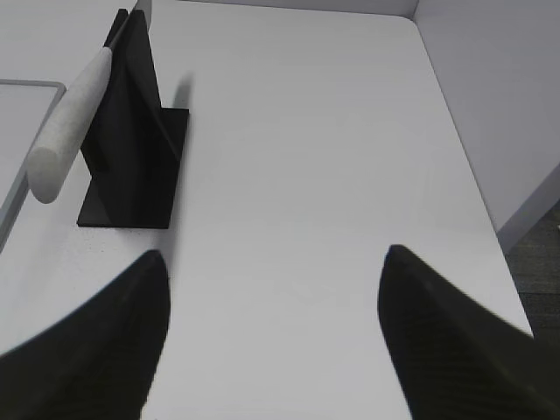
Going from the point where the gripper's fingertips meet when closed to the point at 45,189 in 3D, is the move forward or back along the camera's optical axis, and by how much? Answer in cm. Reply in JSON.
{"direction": "forward", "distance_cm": 11.4}

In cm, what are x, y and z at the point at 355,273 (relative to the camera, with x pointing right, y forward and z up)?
(6.3, 36.7, -6.8)

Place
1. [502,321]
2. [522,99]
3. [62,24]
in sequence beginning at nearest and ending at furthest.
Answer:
[502,321] → [522,99] → [62,24]

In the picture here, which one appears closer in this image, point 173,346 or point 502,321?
point 502,321

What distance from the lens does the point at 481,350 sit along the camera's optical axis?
7.2cm

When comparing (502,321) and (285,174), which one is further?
(285,174)

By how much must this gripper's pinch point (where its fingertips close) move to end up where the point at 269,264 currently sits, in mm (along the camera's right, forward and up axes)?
(-10, 245, -35)

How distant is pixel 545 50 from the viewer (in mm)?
353

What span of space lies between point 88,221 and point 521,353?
0.37 metres

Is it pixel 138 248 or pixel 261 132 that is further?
pixel 261 132

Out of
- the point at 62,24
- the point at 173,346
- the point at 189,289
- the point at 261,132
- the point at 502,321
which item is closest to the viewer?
the point at 502,321

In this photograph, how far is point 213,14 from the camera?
0.59 m

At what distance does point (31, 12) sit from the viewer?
0.56 metres

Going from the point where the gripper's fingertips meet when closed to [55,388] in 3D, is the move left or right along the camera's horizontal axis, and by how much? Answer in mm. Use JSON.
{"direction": "left", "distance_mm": 31}

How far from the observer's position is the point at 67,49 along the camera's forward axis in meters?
0.52

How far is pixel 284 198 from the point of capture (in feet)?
1.34

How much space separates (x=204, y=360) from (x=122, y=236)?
130mm

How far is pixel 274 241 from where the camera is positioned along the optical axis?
1.246 ft

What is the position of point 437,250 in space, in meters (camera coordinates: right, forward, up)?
(0.140, 0.388, -0.051)

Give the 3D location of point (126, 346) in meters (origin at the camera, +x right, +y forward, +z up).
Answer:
(-0.032, 0.088, -0.031)

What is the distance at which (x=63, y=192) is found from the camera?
39.5 centimetres

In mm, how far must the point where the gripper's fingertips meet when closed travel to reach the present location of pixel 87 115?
203

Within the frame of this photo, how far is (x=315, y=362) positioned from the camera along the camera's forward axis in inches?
12.56

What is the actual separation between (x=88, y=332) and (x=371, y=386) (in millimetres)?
279

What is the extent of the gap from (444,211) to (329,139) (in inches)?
5.42

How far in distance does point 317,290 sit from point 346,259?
0.04 metres

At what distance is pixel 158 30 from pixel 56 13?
134mm
